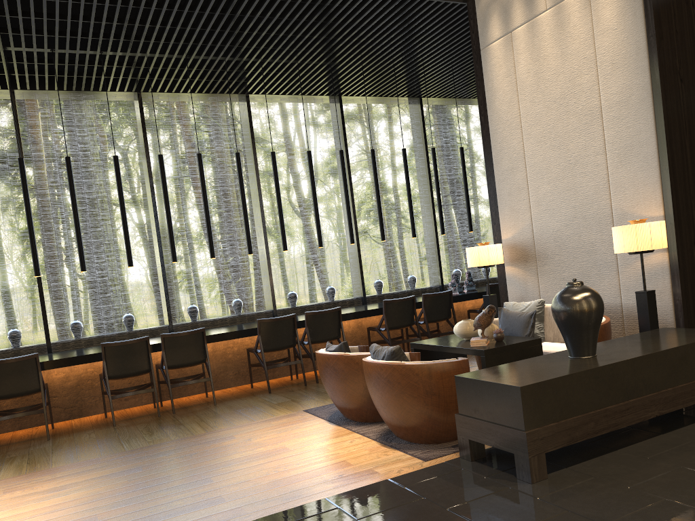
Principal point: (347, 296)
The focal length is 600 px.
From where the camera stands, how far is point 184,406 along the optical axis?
6.50 meters

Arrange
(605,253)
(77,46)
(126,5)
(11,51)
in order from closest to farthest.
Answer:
(605,253), (126,5), (77,46), (11,51)

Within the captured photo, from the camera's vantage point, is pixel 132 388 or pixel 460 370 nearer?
pixel 460 370

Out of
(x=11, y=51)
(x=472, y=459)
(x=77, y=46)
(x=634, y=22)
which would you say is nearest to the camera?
(x=472, y=459)

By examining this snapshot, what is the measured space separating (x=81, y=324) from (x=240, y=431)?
3.74 metres

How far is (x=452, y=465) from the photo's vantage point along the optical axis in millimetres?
3601

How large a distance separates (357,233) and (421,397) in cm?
575

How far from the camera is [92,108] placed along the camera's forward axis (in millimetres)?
7812

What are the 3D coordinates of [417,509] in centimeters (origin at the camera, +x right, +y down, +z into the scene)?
(35, 107, 301)

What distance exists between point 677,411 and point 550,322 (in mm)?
1621

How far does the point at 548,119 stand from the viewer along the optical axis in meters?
5.68

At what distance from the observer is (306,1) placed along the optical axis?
19.7 ft

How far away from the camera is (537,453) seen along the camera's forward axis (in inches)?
125

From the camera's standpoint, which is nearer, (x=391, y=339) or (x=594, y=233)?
(x=594, y=233)

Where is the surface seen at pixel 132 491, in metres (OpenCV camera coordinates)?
(-1.38, 1.25, 3.86)

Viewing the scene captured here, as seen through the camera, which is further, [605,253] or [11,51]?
[11,51]

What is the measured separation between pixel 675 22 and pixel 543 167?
5.17 feet

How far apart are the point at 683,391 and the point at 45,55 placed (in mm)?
6785

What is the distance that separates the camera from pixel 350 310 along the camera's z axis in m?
8.08

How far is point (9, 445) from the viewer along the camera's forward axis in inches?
222

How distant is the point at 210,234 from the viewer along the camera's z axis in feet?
23.7

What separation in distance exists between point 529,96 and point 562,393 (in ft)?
11.9

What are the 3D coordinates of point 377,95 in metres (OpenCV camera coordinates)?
(0.48, -3.18, 9.53)
